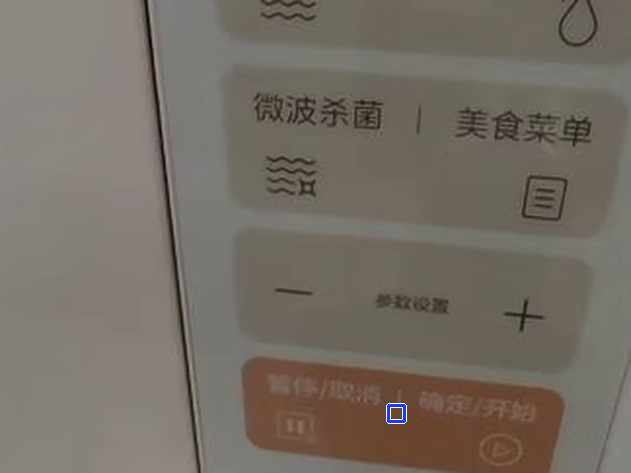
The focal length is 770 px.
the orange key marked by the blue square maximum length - 59 mm
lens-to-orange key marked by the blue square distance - 142 mm
